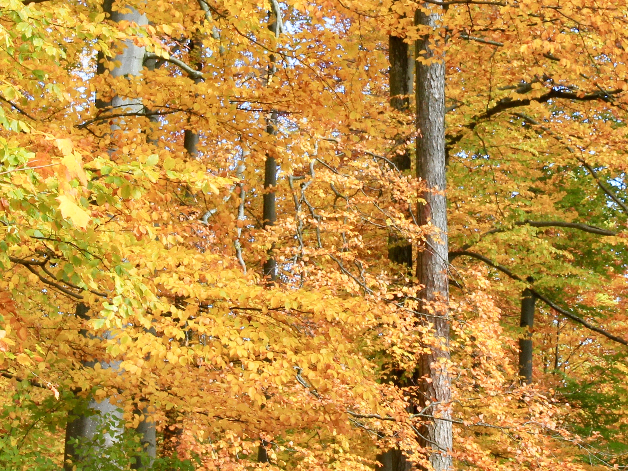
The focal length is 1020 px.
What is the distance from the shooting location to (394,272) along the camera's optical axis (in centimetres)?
1304

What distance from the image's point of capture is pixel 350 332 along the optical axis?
9.18 meters

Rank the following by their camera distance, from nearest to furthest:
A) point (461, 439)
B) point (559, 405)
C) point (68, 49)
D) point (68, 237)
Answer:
point (68, 237), point (68, 49), point (461, 439), point (559, 405)

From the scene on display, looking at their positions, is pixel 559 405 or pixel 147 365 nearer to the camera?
pixel 147 365

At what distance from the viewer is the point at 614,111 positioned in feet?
43.9

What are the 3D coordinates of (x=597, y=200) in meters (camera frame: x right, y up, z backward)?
(5.07, 0.61, -17.74)

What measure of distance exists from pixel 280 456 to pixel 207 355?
7761mm

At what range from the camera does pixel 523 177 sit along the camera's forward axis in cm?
1675

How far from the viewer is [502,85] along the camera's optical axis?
14.4 meters

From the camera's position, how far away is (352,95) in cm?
1308

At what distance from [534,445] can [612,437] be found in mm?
7035

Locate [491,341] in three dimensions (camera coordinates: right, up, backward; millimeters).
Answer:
(2093, -1245, -11933)

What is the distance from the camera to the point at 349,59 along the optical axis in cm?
1446

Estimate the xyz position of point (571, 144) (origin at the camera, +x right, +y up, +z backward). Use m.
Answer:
(3.54, 1.24, -13.64)

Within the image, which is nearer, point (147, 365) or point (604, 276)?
point (147, 365)

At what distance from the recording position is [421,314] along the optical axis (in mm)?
12103

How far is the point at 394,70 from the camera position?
13771 millimetres

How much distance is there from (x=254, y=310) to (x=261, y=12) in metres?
2.48

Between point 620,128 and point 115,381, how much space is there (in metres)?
8.17

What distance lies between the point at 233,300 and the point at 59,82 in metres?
3.28

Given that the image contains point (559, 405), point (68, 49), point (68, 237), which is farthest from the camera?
point (559, 405)

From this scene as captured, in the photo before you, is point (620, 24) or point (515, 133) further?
point (515, 133)

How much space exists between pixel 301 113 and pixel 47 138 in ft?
18.3
